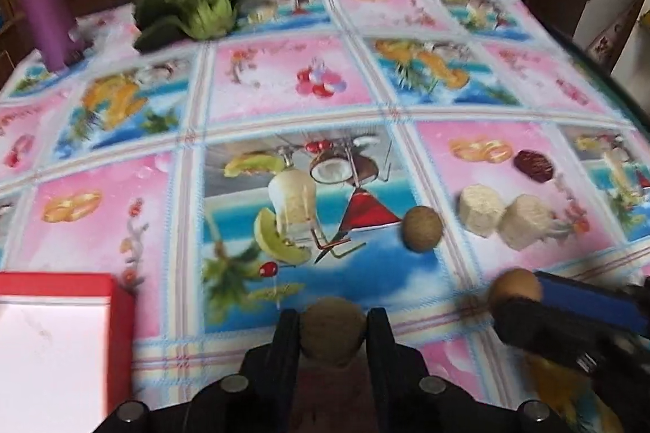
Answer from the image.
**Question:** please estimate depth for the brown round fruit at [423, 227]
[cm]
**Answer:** It's about 16.3 cm away.

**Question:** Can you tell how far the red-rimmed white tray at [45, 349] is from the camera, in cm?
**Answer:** The camera is 12.7 cm from the red-rimmed white tray at [45, 349].

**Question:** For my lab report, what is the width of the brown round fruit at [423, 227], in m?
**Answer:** Just about 0.021 m.

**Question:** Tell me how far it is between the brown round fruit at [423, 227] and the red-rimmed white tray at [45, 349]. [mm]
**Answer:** I get 207 mm.

